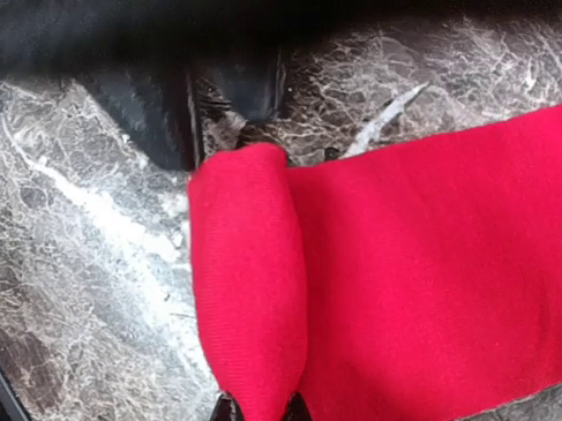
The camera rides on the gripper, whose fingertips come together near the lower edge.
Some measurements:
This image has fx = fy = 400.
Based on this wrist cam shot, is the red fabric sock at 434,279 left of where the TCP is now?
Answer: no
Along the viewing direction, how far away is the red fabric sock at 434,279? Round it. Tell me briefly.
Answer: The red fabric sock at 434,279 sits about 10 cm away.
